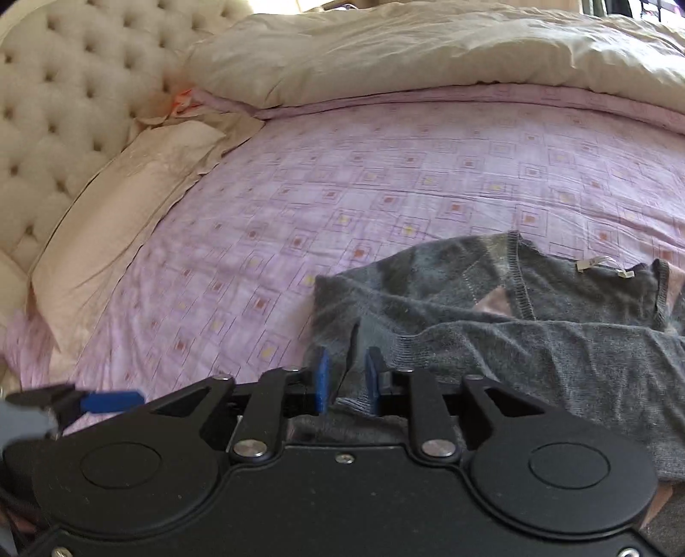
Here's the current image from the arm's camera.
Depth of point (353, 119) minus depth of the point near (352, 342)? (in centimetres) Tell me briefly.
=> I'd say 29.3 centimeters.
depth check: the pillow near (128, 205) vs the sweater near (534, 342), which is farther
Tell me briefly.
=> the pillow
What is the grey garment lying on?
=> The lavender patterned bed sheet.
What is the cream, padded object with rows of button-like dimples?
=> It is a tufted headboard.
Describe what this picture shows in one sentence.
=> A black gripper with blue parts is in front of a bed with a lavender patterned sheet, a grey knitted garment, a cream pillow, a pale quilt and a tufted headboard.
